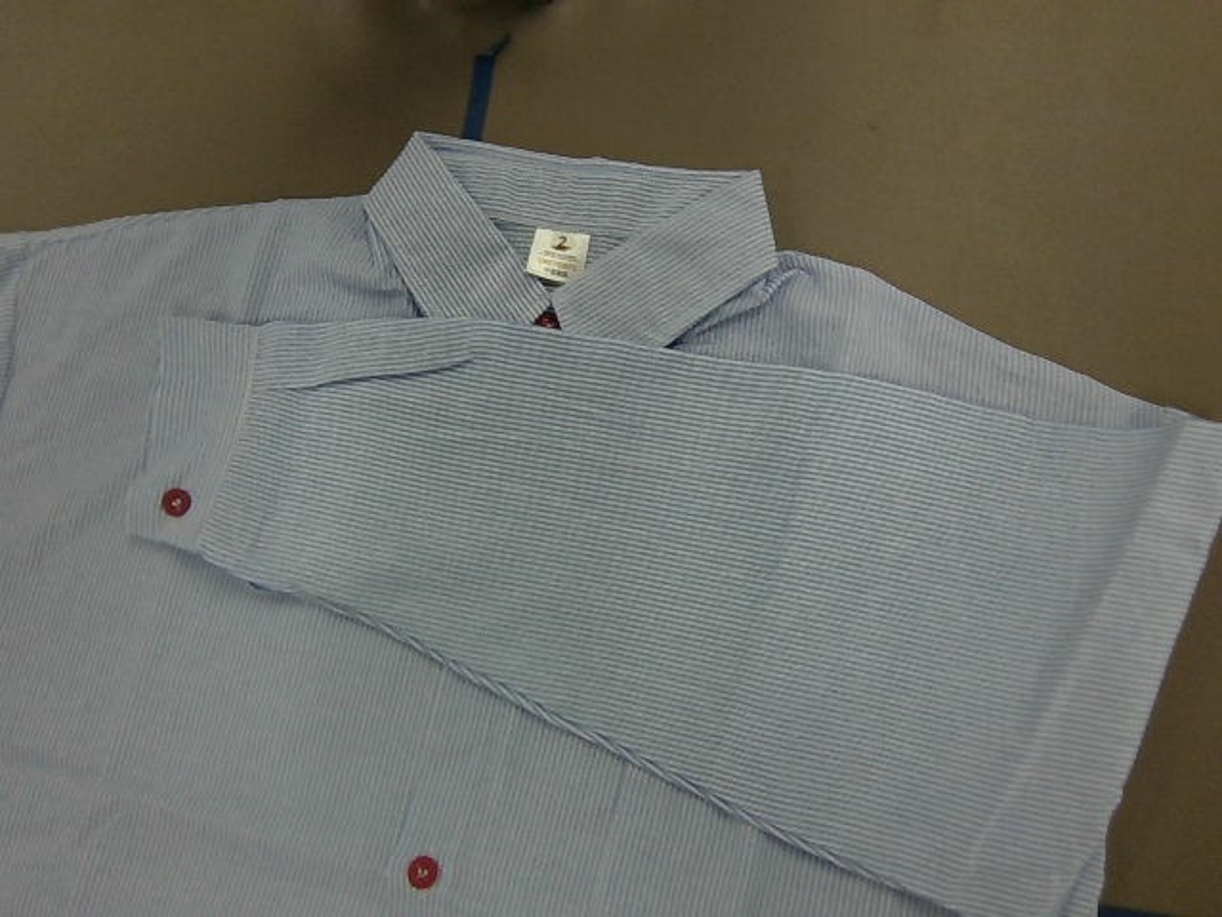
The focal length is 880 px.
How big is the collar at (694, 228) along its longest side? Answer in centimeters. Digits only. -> 18.6
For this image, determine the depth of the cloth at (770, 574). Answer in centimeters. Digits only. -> 36.6
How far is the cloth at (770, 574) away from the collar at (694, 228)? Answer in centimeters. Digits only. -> 15.5
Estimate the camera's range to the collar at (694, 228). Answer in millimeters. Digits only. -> 393
